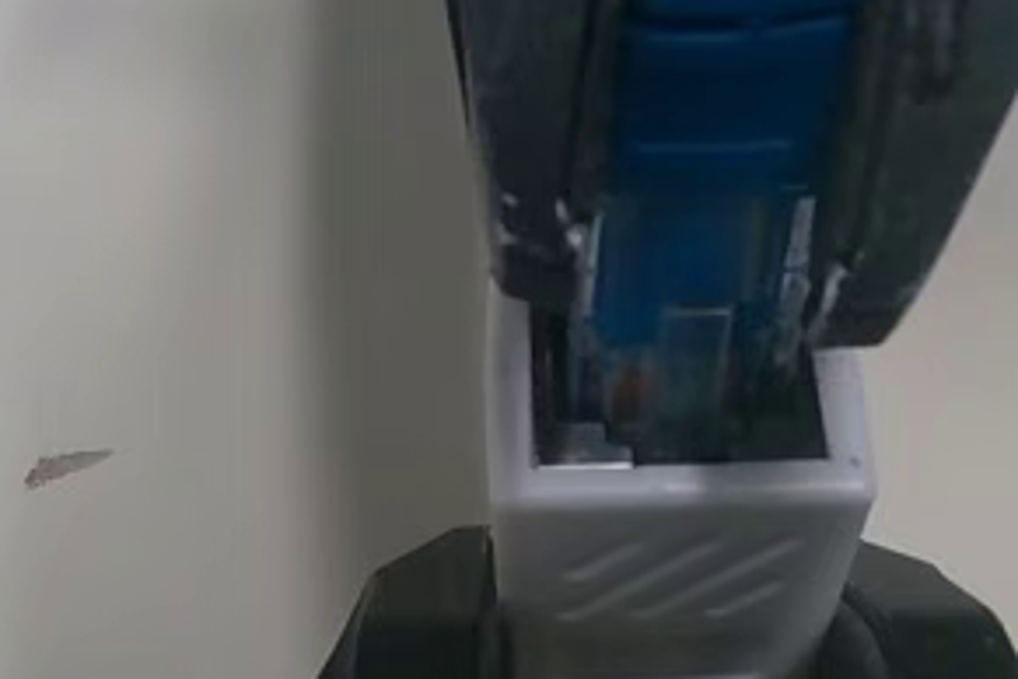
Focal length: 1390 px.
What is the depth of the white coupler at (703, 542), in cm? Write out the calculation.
Actual size ≈ 1.9 cm
Edge pixels: (495, 542), (858, 542)
Apparent size = 858 - 495 = 363 px
Distance from the camera = focal length × actual size / apparent size = 1390 × 1.9 / 363 = 7.3 cm
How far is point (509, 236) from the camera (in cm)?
6.4
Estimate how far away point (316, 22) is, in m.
0.143
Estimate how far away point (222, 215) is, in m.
0.127
